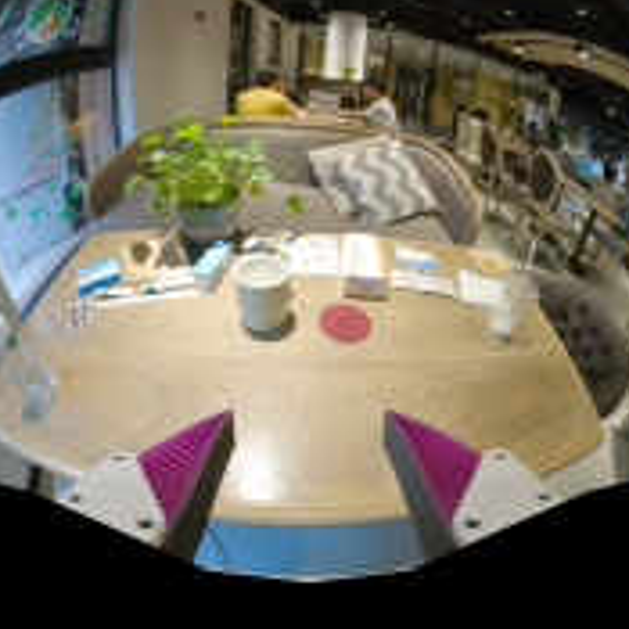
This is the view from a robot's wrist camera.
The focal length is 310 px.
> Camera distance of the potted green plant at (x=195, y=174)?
The potted green plant at (x=195, y=174) sits 532 millimetres from the camera.
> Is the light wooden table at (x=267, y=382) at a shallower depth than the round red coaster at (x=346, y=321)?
Yes
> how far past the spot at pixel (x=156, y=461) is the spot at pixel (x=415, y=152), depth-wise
The offset in depth of the spot at pixel (x=415, y=152) relative to the spot at pixel (x=156, y=461) is 1281 millimetres.
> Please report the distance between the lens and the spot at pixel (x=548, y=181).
The camera is separated from the spot at pixel (x=548, y=181) by 1736 millimetres.
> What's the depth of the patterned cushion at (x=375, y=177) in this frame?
The z-distance from the camera to the patterned cushion at (x=375, y=177) is 1277 millimetres.
